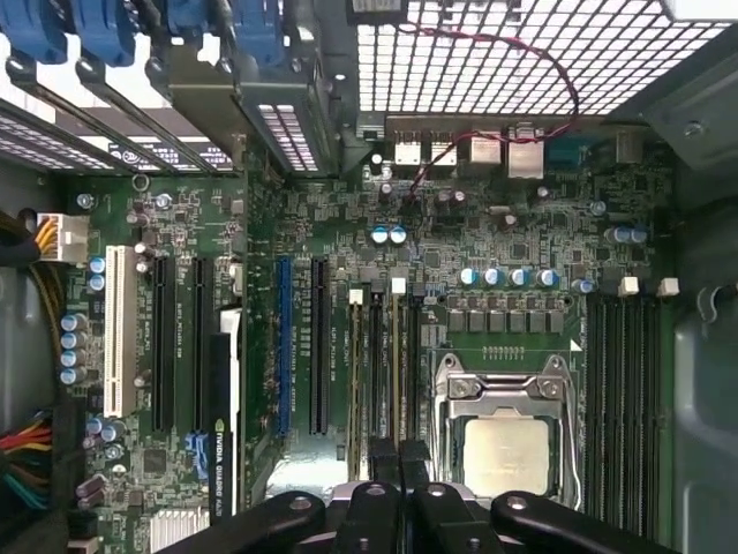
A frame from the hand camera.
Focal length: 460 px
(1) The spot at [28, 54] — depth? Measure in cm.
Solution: approximately 12.8 centimetres
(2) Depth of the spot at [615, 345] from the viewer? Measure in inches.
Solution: approximately 9.3 inches
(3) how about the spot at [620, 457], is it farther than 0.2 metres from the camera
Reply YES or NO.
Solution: YES
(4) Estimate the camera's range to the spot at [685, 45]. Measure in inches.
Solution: approximately 5.6 inches
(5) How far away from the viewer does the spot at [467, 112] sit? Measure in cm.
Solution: approximately 20.4 centimetres
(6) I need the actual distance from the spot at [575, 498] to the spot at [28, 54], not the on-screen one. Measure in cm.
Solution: approximately 29.0 centimetres
